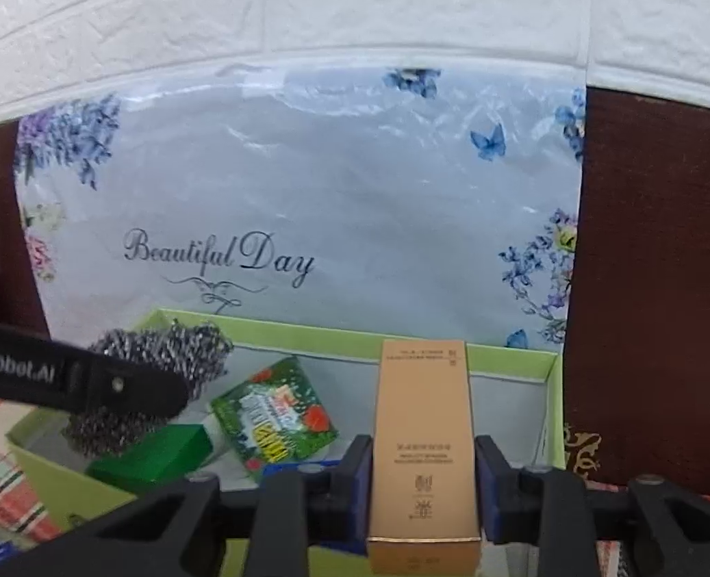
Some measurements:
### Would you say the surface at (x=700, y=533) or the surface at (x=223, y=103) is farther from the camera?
The surface at (x=223, y=103).

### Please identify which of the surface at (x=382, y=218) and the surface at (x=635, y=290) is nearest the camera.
The surface at (x=635, y=290).

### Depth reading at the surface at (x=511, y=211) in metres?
0.262 m.

